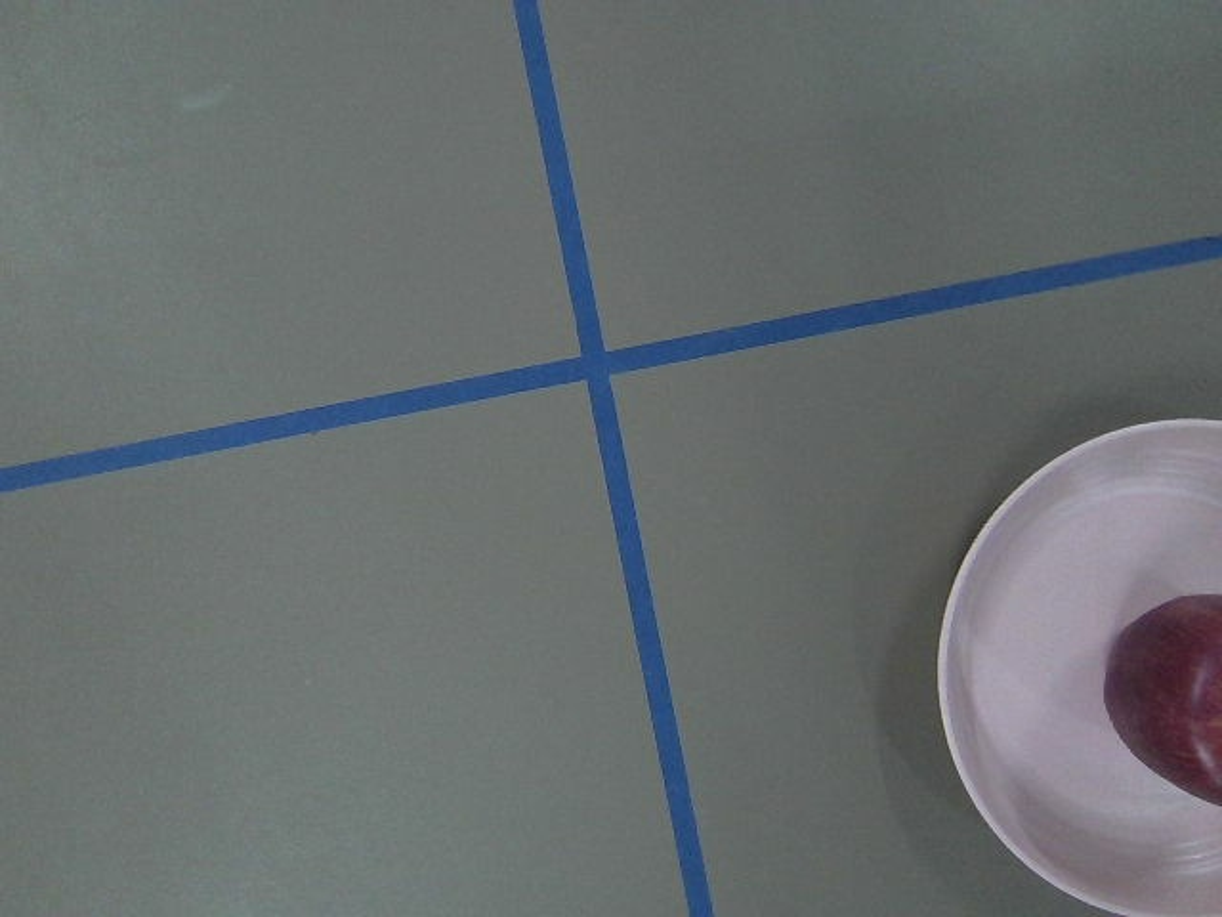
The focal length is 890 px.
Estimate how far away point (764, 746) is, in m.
0.38
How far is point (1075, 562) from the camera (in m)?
0.37
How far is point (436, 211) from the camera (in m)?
0.38
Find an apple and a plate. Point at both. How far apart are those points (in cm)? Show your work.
Apple: at (1175, 694), depth ≈ 31.6 cm
Plate: at (1032, 669), depth ≈ 37.0 cm
Gap across the image ≈ 2.7 cm
Depth gap = 37.0 − 31.6 = 5.4 cm
Distance = √(gap across the image² + depth gap²) = √(2.7² + 5.4²) = 6.0 cm
